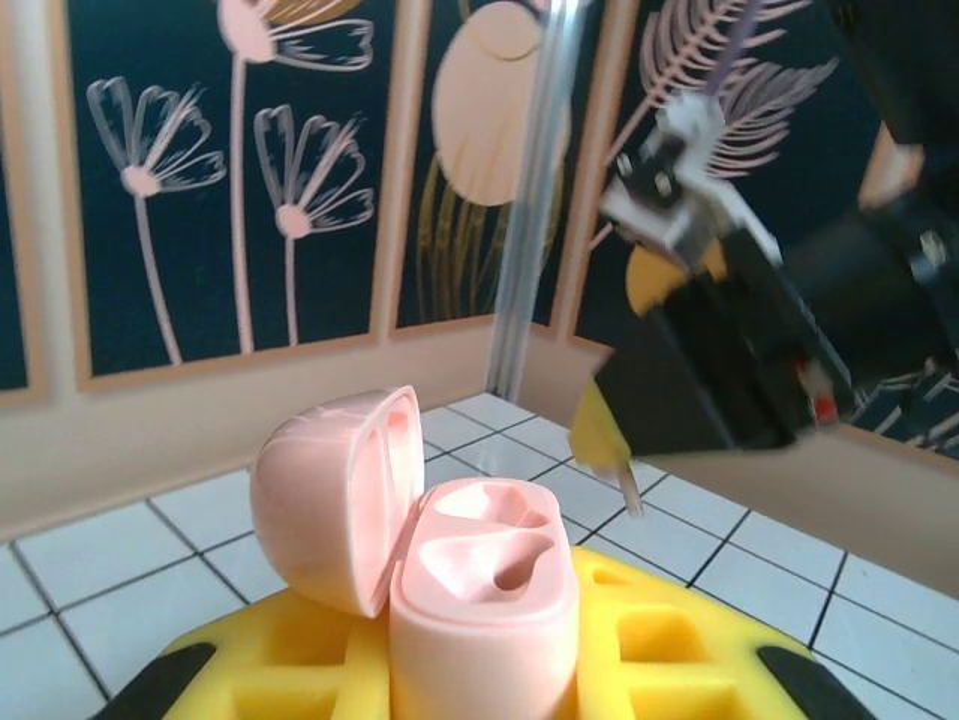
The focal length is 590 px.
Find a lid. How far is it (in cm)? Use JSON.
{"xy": [337, 473], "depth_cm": 6.0}
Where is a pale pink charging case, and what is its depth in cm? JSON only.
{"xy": [471, 563], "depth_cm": 7.1}
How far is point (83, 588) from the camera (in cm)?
42.6
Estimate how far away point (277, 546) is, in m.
0.062
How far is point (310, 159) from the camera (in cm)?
59.8
